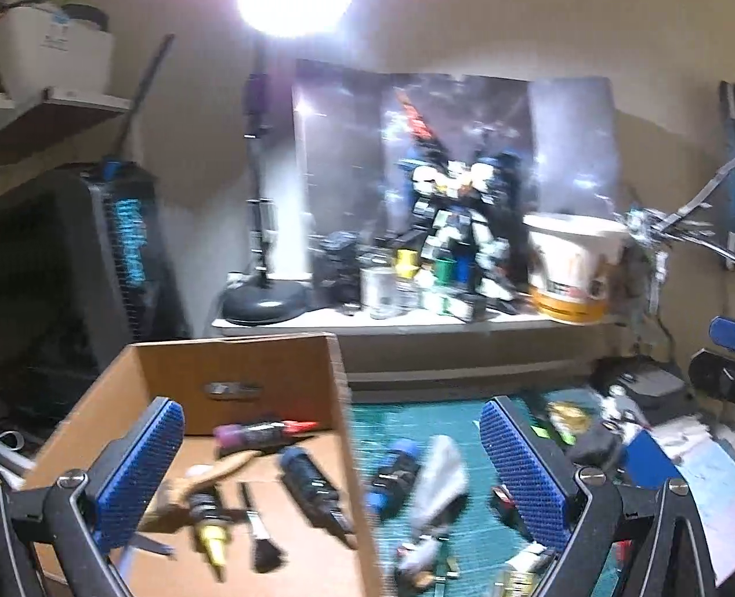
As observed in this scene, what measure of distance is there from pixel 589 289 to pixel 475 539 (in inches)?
14.00

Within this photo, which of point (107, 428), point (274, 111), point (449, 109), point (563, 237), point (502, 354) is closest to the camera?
point (107, 428)

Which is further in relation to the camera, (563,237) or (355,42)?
(355,42)

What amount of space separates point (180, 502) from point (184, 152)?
572 mm

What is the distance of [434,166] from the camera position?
19.84 inches

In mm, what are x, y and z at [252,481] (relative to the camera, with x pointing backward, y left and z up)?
(-380, 135, -223)

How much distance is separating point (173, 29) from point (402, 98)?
1.494ft

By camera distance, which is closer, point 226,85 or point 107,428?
point 107,428

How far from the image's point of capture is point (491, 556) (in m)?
0.278

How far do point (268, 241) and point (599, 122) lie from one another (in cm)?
59.9

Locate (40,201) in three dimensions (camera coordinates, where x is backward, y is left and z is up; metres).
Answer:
(-0.330, 0.451, 0.140)

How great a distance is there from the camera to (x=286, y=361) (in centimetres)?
43.8

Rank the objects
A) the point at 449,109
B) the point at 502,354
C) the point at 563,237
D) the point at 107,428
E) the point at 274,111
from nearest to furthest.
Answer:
1. the point at 107,428
2. the point at 563,237
3. the point at 274,111
4. the point at 449,109
5. the point at 502,354

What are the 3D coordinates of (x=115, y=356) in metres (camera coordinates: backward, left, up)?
(-0.419, 0.359, -0.085)

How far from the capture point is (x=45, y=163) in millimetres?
535

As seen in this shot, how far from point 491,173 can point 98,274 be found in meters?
0.554

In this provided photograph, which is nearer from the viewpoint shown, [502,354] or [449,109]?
[449,109]

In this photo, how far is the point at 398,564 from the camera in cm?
24.7

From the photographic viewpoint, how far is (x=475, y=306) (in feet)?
1.571

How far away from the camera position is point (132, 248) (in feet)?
1.409

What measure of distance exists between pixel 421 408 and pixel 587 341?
0.372 metres

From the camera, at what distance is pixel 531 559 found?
0.801 feet

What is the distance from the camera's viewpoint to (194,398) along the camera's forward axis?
1.419 feet
